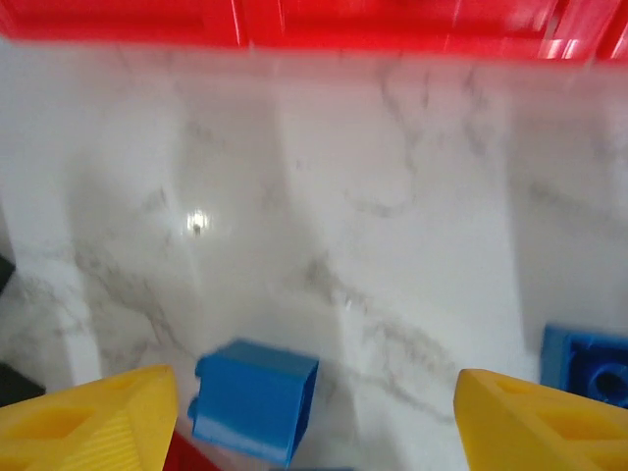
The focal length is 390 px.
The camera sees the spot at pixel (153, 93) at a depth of 188 mm.
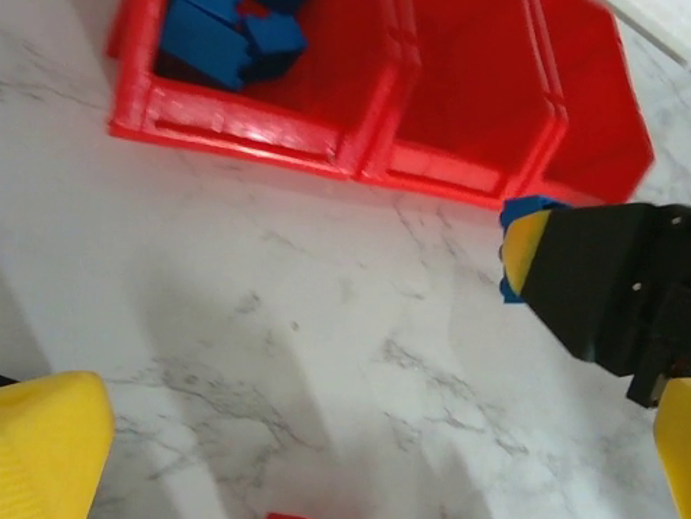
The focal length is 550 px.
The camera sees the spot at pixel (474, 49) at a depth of 371 mm.
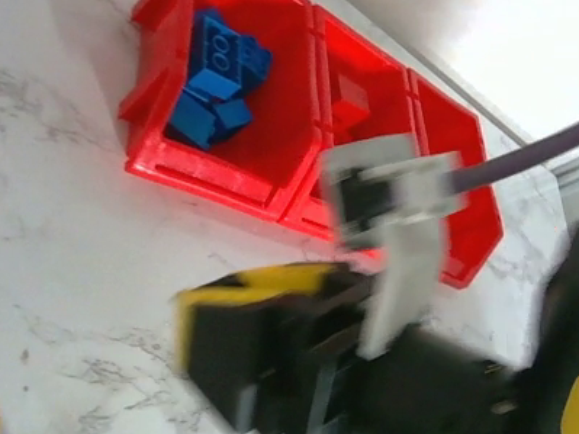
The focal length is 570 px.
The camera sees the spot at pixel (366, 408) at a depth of 209 mm.
